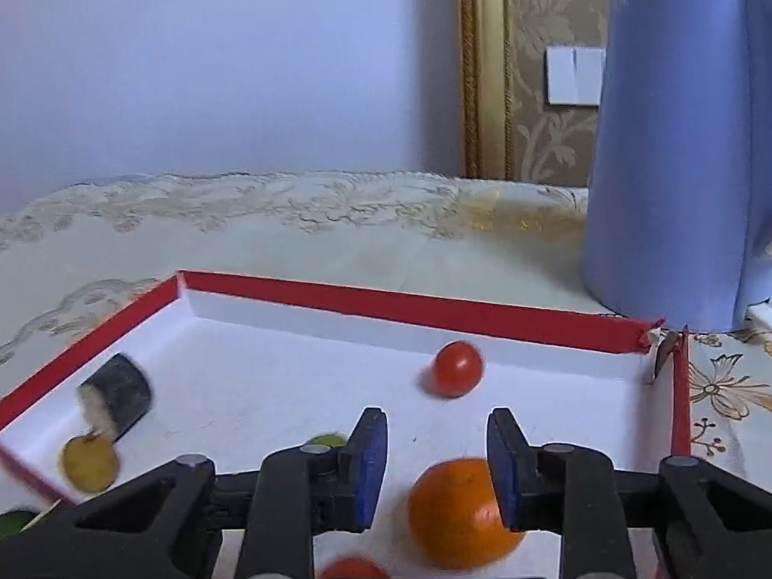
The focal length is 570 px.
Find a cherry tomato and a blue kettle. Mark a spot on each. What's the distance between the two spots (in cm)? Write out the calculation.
Cherry tomato: pixel (457, 367), depth ≈ 28.0 cm
Blue kettle: pixel (693, 139), depth ≈ 29.3 cm
Offset across the image ≈ 18.5 cm
Depth offset = 29.3 - 28.0 = 1.3 cm
Straight-line distance = sqrt(offset across the image^2 + depth offset^2) = sqrt(18.5^2 + 1.3^2) = 18.5 cm
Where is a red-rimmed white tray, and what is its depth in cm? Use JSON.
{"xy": [414, 305], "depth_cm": 31.8}
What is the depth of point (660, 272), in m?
0.330
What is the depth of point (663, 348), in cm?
27.2
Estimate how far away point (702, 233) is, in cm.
30.9
